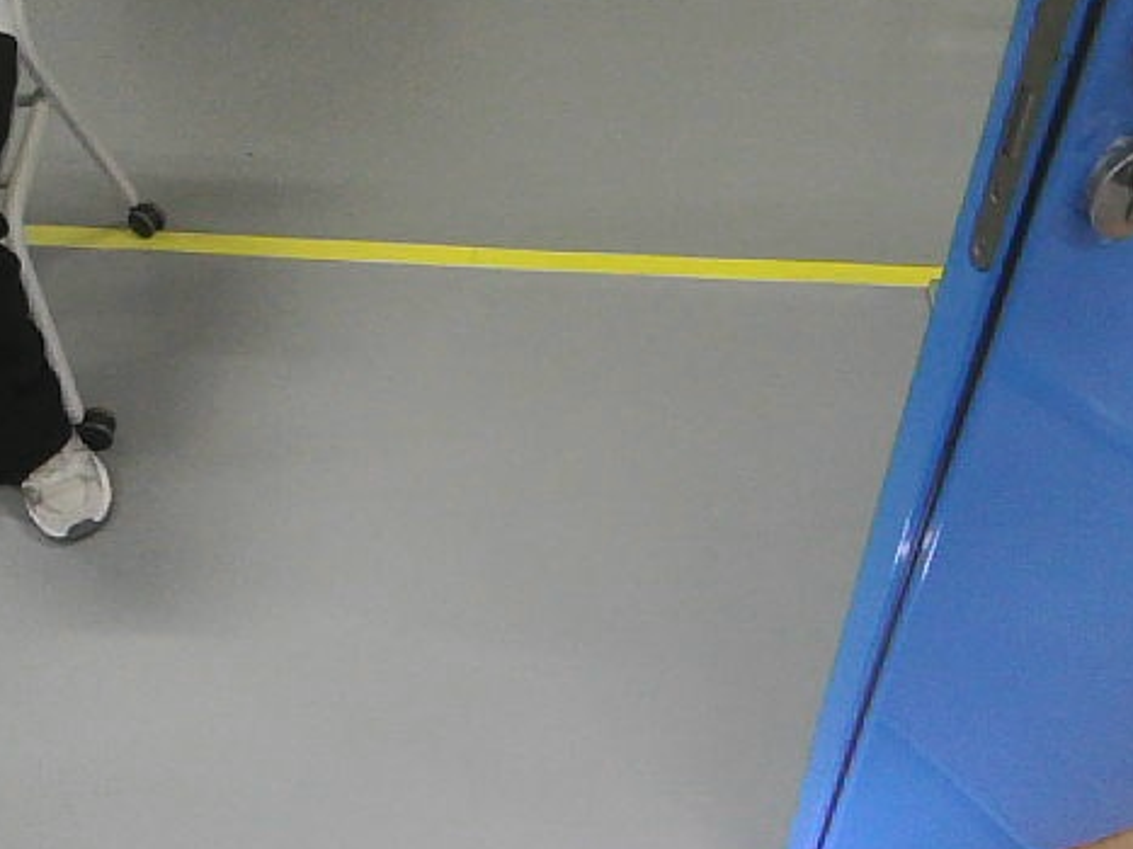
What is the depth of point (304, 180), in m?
2.200
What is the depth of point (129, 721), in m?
1.499
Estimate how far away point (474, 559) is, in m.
1.639
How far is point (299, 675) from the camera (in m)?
1.513
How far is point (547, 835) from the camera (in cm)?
137.1
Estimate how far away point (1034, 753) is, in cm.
110.2
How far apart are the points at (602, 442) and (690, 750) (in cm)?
52.6
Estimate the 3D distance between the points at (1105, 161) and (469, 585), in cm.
114.6
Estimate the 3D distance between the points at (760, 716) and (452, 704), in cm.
38.1
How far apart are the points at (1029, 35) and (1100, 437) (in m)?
0.289
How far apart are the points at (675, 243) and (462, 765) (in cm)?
106.3
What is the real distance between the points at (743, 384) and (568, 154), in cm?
66.6
